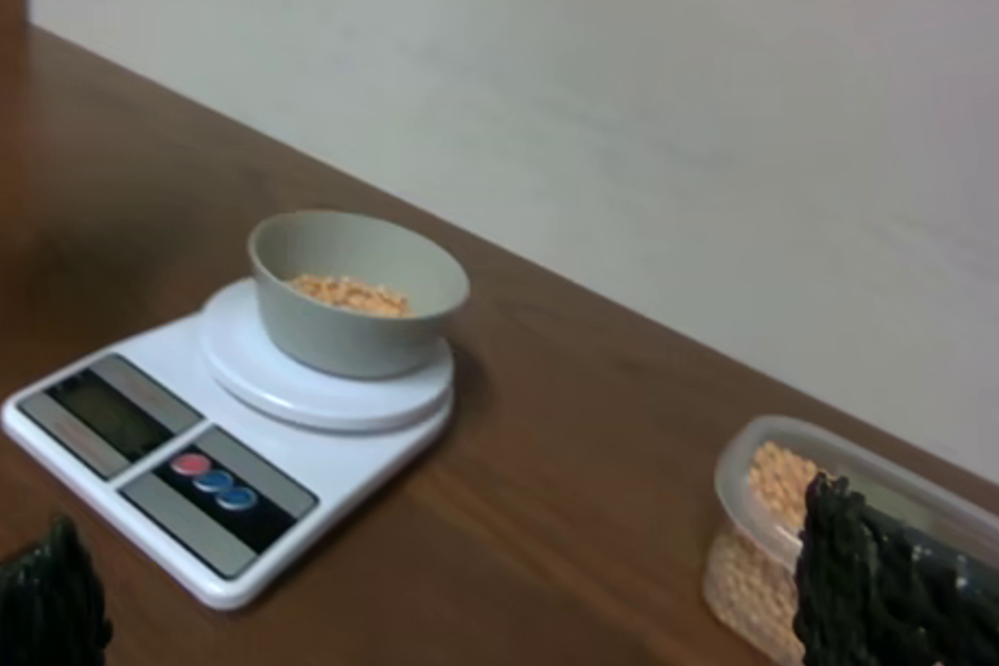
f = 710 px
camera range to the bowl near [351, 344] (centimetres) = 34.7
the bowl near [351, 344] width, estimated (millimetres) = 99
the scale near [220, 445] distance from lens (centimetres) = 32.8
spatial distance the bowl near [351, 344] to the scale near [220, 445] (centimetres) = 7.7
